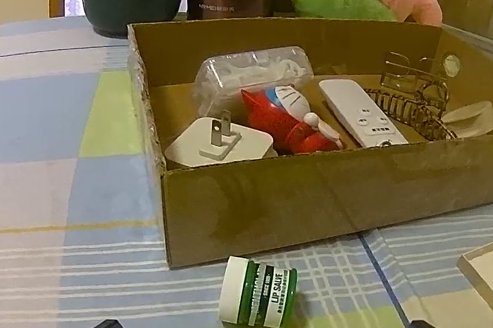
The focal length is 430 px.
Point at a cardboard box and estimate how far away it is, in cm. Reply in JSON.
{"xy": [219, 211], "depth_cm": 20.1}
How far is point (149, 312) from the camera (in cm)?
19.9
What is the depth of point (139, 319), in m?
0.20
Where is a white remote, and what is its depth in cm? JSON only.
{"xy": [352, 106], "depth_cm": 33.4}
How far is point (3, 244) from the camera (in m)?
0.21
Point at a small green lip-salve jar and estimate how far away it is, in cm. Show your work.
Pixel: (256, 294)
Edge pixels: (221, 287), (293, 302)
Span in the image = √((293 − 221)² + (302 − 287)²) = 74 px
Actual span ≈ 3.2 cm
Depth = focal length × actual span / span in the image = 430 × 3.2 / 74 = 18.6 cm
